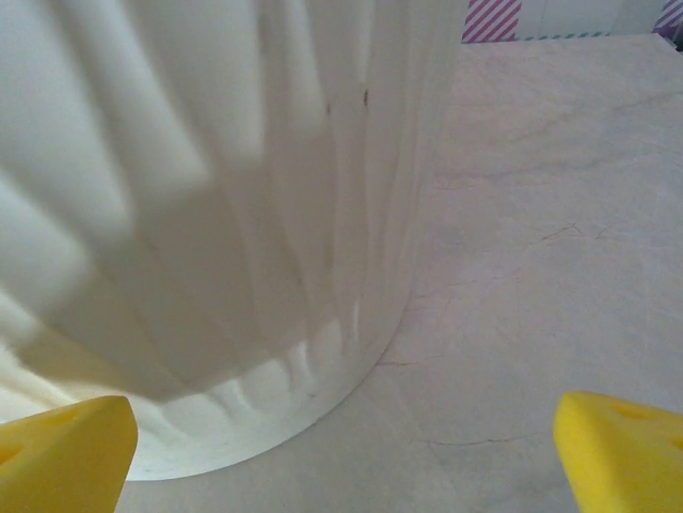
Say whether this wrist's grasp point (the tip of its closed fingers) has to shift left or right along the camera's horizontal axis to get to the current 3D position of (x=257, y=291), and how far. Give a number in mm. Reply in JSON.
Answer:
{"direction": "left", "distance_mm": 20}

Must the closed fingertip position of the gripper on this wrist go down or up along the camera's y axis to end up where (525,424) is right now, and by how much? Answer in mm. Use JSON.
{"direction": "down", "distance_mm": 28}

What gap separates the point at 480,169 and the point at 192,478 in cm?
22.3

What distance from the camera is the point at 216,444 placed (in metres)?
0.140

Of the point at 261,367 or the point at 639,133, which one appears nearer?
the point at 261,367

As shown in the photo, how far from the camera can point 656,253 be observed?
20.6 cm

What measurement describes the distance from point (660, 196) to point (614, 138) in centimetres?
5.7

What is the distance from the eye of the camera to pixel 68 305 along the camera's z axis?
0.246ft

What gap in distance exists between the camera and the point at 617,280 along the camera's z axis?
0.198 m

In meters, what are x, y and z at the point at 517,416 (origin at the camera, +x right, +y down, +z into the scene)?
(0.069, 0.061, 0.160)

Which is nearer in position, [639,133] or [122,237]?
[122,237]

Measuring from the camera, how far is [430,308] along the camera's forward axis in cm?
19.5

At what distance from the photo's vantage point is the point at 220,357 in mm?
106

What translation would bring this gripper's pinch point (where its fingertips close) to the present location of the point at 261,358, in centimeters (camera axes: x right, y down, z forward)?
(-2.2, -0.7, 2.4)

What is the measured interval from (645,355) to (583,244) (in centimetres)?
6.3

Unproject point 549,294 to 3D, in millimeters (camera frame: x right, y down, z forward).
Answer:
(100, 17, 195)

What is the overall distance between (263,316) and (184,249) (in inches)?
1.29

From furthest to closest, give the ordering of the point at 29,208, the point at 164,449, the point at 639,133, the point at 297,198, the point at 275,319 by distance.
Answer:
the point at 639,133 → the point at 164,449 → the point at 275,319 → the point at 297,198 → the point at 29,208

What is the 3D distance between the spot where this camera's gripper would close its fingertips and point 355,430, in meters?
0.075

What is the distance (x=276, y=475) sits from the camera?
0.501ft

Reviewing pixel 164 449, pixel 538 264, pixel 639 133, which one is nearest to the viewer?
pixel 164 449

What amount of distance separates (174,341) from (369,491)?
9.6 cm

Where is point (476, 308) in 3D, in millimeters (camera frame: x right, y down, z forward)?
(65, 23, 193)

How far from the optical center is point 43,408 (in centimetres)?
9.9

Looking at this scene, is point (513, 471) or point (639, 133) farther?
point (639, 133)

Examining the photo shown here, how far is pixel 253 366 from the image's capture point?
0.384 feet
